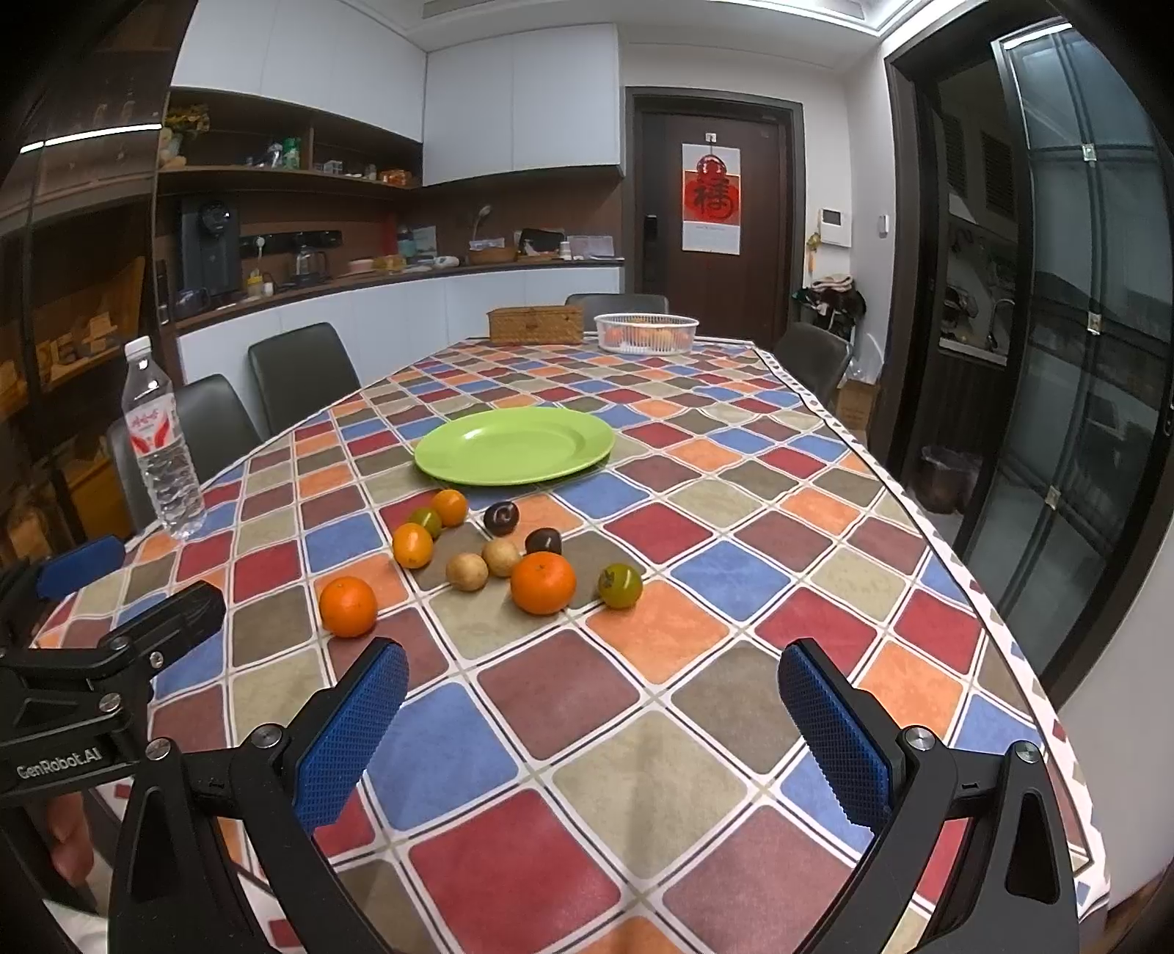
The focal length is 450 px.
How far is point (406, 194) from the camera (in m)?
1.86
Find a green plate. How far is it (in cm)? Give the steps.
Location: (511, 445)
Endpoints: (415, 453), (613, 440)
Span in the image = √((613 − 415)² + (453 − 440)²) = 198 px
Physical span ≈ 21.7 cm
Depth = focal length × physical span ÷ span in the image = 450 × 21.7 ÷ 198 = 49.3 cm
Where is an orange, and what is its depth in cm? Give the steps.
Location: (544, 577)
Endpoints: (510, 583), (575, 583)
Span in the image = 575 − 510 = 65 px
Physical span ≈ 4.0 cm
Depth = focal length × physical span ÷ span in the image = 450 × 4.0 ÷ 65 = 27.7 cm
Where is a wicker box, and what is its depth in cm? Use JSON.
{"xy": [540, 323], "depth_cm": 112.3}
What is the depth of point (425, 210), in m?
2.07
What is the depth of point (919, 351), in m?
1.56
